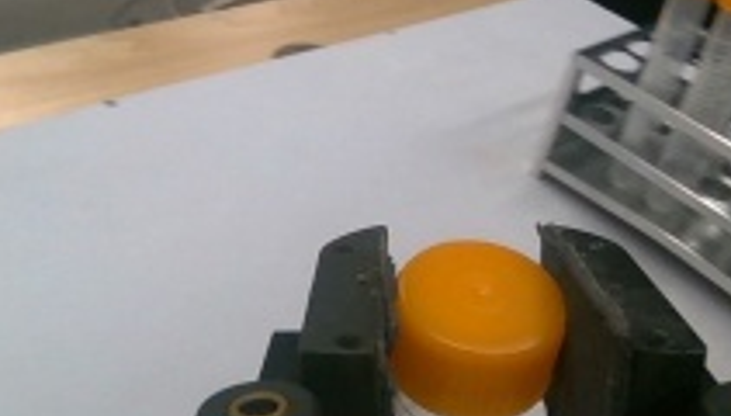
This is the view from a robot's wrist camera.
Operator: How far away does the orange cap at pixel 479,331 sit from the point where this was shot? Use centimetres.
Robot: Approximately 9cm
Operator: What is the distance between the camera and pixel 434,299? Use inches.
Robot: Approximately 4in
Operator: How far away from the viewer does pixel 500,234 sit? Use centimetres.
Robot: Approximately 36cm
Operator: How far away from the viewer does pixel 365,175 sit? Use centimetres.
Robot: Approximately 38cm
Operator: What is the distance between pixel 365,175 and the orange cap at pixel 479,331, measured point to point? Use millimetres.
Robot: Approximately 296mm
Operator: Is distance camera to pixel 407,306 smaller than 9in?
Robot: Yes
